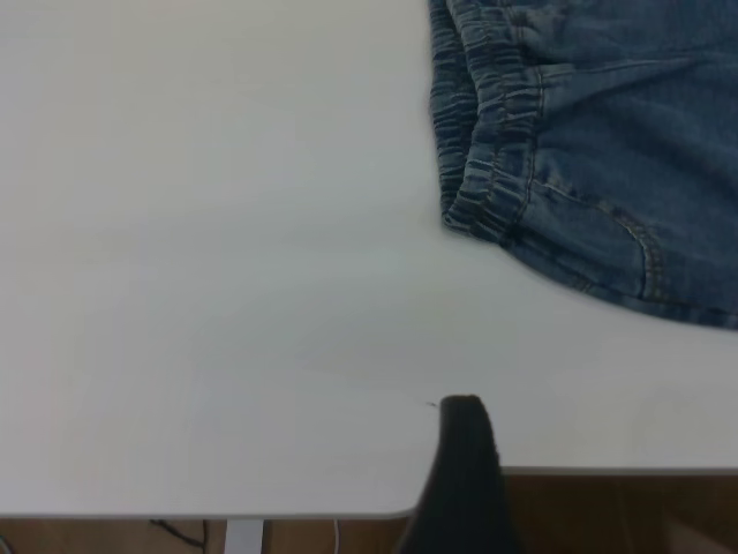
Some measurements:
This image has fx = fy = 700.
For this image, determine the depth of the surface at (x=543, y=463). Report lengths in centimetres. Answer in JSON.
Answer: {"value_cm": 38.0}
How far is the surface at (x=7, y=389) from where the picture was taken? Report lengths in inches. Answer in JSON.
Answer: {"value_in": 16.1}
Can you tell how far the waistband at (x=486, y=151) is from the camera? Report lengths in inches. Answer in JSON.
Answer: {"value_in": 17.6}
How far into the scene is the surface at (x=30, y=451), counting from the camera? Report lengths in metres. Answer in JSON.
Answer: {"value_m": 0.390}
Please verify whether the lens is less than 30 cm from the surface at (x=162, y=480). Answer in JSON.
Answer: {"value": false}
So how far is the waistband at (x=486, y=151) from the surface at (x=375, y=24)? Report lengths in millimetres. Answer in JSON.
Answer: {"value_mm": 151}
